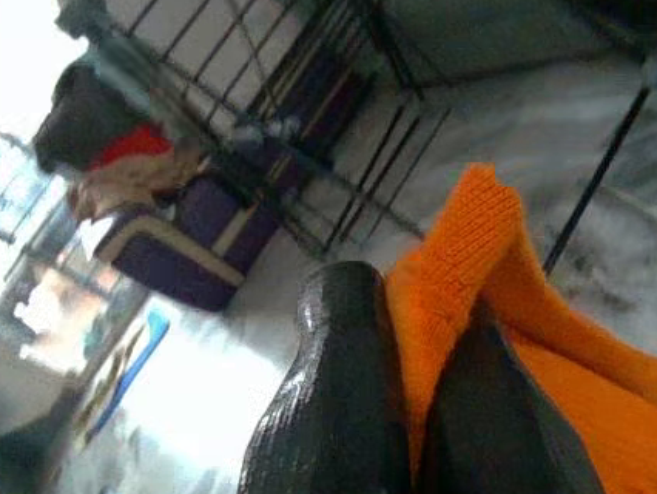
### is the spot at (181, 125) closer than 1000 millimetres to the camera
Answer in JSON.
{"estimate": false}

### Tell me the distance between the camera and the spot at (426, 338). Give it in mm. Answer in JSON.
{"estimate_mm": 68}

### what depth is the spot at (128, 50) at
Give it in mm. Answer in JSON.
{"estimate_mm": 1139}

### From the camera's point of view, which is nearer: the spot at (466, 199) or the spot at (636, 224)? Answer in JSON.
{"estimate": "spot at (466, 199)"}

